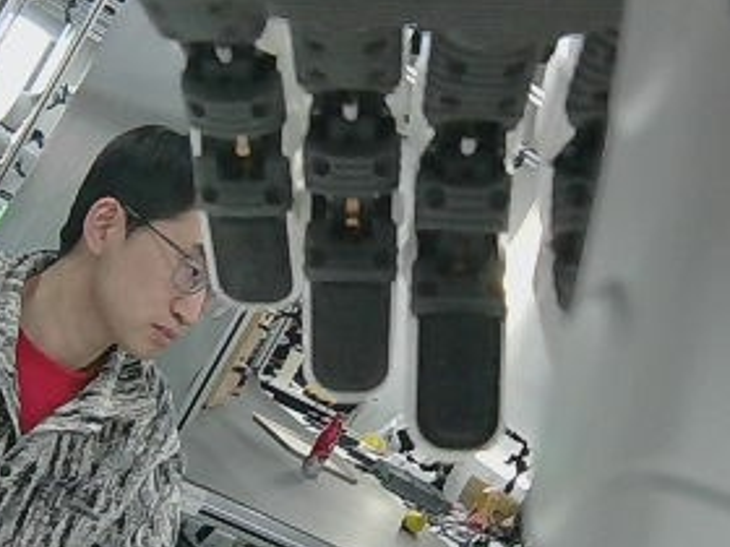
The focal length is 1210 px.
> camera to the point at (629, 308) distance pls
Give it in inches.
Roughly 2.9 in.
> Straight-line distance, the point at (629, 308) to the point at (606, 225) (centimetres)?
Roughly 0.7 cm.
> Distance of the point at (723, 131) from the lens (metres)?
Roughly 0.073 m.
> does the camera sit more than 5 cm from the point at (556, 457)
Yep.
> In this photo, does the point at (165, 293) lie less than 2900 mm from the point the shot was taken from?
Yep.
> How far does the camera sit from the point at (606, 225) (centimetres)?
Roughly 7.8 cm.
